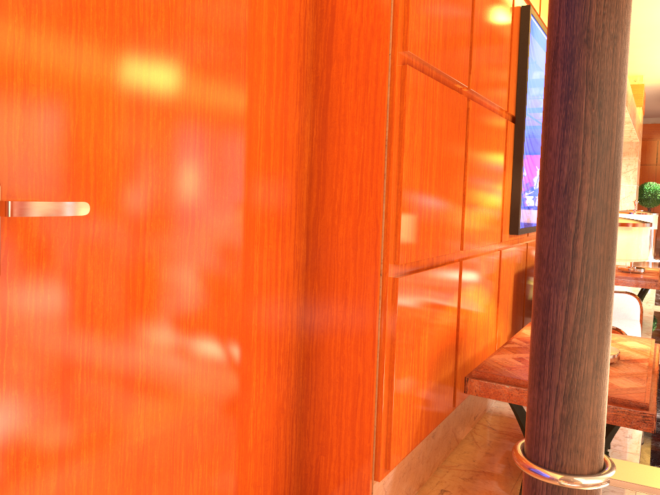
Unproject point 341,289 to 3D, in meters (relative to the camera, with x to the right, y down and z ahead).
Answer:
(0.05, 0.25, 2.20)

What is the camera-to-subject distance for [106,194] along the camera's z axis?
145cm

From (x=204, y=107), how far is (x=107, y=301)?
643mm

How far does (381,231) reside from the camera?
2.12 metres

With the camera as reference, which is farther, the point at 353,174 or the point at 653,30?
the point at 653,30

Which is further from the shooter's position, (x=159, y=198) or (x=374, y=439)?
(x=374, y=439)

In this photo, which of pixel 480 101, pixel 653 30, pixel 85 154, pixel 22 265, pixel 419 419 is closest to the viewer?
pixel 22 265

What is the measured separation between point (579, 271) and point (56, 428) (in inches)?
57.2

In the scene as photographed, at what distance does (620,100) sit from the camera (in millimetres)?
214

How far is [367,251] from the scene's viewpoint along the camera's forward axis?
84.4 inches

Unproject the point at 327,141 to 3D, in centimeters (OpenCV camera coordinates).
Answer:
(-1, -32, 222)

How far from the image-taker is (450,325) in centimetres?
274

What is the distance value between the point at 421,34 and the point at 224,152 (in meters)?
0.95

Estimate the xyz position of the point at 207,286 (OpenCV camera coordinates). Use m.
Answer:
(-0.39, 0.19, 1.80)

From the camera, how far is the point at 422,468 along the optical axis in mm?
2661

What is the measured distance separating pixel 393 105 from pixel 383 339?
87cm

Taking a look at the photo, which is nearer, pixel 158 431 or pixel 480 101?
pixel 158 431

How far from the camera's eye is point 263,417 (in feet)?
6.88

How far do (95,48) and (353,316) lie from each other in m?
1.29

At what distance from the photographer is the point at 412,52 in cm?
216

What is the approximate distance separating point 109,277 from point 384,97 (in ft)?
3.79

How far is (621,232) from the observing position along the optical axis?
249 centimetres

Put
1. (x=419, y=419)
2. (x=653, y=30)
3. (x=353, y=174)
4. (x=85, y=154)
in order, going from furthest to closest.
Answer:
(x=653, y=30) > (x=419, y=419) > (x=353, y=174) > (x=85, y=154)
